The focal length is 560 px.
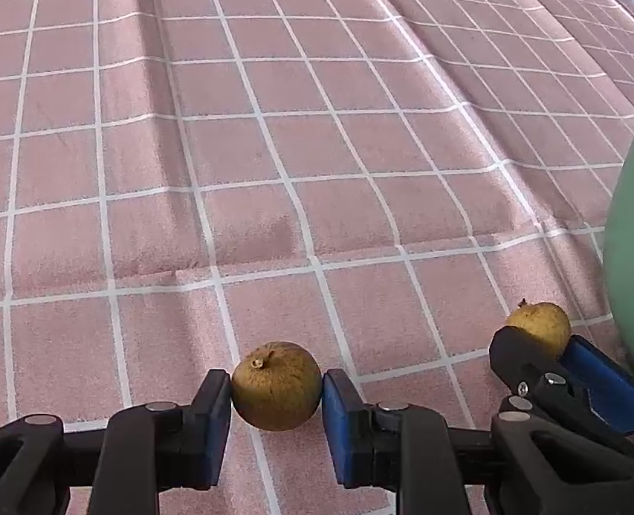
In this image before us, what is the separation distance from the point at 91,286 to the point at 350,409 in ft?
0.382

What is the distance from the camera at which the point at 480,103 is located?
1.015ft

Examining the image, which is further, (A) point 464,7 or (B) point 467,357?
(A) point 464,7

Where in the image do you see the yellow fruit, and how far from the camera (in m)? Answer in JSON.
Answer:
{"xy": [540, 325], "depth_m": 0.194}

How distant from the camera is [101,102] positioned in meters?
0.242

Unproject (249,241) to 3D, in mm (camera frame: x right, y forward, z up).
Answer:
(-26, 212, 6)

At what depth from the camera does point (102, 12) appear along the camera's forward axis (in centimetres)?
28.8

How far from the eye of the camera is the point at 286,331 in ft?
0.640

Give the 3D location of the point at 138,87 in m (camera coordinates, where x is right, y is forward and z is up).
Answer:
(-0.086, 0.250, 0.083)

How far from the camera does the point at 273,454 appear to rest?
169mm

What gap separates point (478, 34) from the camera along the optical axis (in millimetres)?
368

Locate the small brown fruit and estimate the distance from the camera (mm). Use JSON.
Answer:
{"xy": [278, 386], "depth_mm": 138}

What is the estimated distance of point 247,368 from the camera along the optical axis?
142 mm

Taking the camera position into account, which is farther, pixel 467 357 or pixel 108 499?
pixel 467 357

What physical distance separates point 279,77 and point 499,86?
14.5 centimetres

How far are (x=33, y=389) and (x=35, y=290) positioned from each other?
0.125 feet

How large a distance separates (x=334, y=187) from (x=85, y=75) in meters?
0.139

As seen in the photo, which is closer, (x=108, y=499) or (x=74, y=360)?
(x=108, y=499)

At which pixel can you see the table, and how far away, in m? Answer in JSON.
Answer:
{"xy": [102, 143], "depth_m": 0.227}

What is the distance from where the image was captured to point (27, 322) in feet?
0.562
